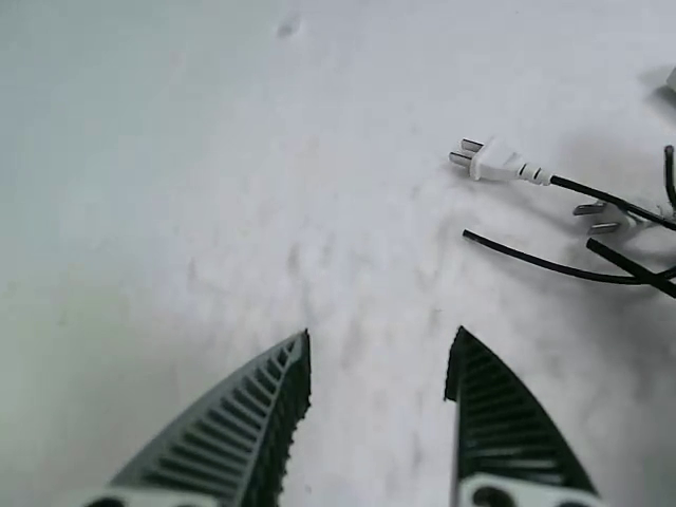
- Along the viewing direction, how far away is the loose two-prong plug at (x=495, y=161) in centimeters? Digits only.
= 23.9
- From where this photo was taken, how far away is the spot at pixel (x=195, y=86) in centimeters? Digits only.
= 31.1
- Say the depth of the spot at pixel (x=414, y=119). Answer in centimeters. Digits only.
= 27.8
- Which is nearest the camera out of the spot at pixel (x=609, y=263) and the spot at pixel (x=330, y=138)?
= spot at pixel (x=609, y=263)
- Out of the spot at pixel (x=485, y=360) and the spot at pixel (x=476, y=113), which one is the farther away?
= spot at pixel (x=476, y=113)
- camera to the spot at pixel (x=317, y=262) distance pls
Answer in centimeters. Digits only.
= 23.4
- If you stretched a string from the loose two-prong plug at (x=495, y=161) straight to the spot at pixel (x=195, y=86), how long would it be in centimeters? Digits only.
= 19.6
